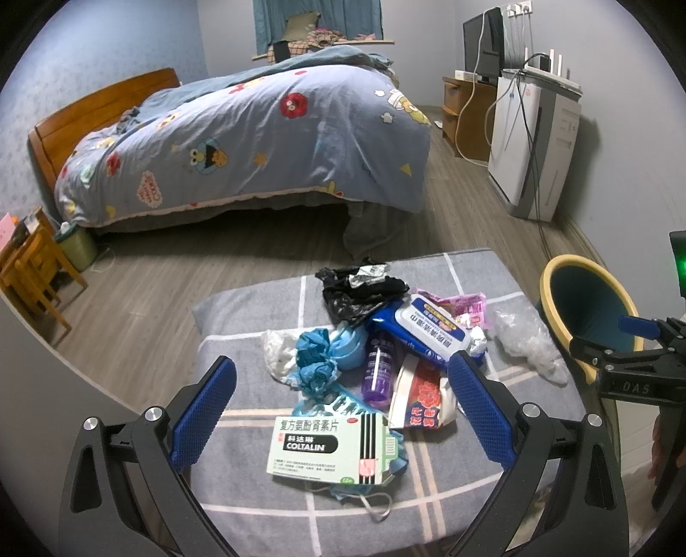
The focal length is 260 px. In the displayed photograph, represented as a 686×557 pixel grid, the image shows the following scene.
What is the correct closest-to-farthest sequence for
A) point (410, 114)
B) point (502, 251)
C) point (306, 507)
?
point (306, 507), point (410, 114), point (502, 251)

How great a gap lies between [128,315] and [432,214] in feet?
3.908

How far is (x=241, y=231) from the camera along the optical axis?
37.85 inches

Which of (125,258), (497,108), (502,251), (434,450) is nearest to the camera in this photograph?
(434,450)

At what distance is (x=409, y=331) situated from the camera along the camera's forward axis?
29.4 centimetres

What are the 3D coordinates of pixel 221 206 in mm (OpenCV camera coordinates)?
(-418, -265, 814)

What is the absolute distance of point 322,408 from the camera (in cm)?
27.8

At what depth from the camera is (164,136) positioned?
0.648 meters

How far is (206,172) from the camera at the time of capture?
70.8 centimetres

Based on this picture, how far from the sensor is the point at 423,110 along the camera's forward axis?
237.2 cm

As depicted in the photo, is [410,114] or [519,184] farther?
[519,184]

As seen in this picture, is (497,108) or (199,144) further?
(497,108)

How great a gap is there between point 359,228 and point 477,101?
3.728 ft

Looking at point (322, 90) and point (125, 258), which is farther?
point (125, 258)

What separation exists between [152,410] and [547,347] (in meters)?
0.396

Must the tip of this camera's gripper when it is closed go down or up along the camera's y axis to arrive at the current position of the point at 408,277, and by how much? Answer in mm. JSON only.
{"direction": "up", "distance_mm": 44}

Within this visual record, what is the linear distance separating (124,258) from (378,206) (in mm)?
1194

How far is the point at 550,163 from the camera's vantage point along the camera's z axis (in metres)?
0.702

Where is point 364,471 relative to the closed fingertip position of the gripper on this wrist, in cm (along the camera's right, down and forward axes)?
(1.9, 13.2, 6.0)

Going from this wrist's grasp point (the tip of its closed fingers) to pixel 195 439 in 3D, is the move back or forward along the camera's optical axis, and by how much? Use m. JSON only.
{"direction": "back", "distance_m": 0.063}

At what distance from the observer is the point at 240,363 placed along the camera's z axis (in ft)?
1.090

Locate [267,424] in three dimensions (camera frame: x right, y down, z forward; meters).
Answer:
(-0.091, 0.169, 0.273)

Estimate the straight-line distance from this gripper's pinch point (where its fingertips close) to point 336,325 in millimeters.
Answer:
239

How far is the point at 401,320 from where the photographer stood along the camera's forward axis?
0.983 ft

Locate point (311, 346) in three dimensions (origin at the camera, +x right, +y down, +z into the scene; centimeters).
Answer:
(-3.4, 6.8, 27.5)

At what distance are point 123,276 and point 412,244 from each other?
3.927ft

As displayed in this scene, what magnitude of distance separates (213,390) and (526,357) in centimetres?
35.6
